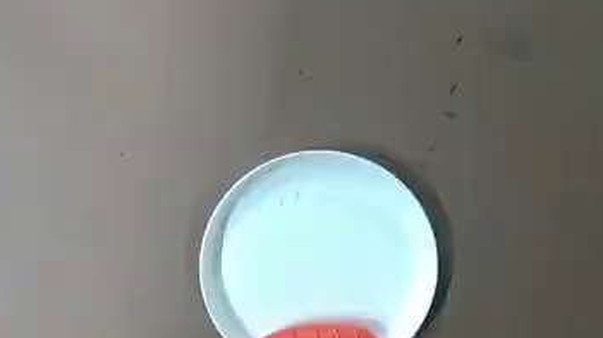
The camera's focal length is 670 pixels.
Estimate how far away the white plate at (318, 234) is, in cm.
52.0
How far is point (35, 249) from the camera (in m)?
0.553
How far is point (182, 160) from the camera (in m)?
0.533
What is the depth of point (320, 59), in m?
0.514
